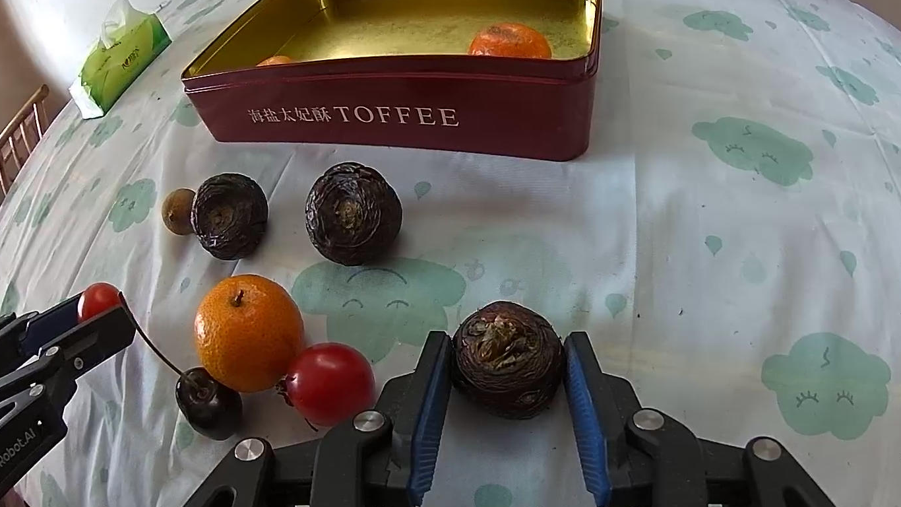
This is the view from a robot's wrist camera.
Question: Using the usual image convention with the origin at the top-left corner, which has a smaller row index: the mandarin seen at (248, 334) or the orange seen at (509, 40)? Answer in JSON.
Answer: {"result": "the orange"}

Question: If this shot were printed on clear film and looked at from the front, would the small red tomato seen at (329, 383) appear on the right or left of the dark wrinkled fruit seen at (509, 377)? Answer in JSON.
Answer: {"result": "left"}

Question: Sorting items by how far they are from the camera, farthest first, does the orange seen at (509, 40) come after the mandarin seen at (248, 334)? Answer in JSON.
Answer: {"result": "no"}

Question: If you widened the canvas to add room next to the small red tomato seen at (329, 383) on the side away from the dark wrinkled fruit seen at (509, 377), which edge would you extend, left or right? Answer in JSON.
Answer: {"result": "left"}

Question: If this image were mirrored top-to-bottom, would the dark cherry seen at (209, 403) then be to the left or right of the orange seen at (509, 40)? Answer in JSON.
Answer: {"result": "left"}

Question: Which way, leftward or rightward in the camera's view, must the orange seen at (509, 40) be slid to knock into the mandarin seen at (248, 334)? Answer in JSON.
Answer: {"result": "leftward"}

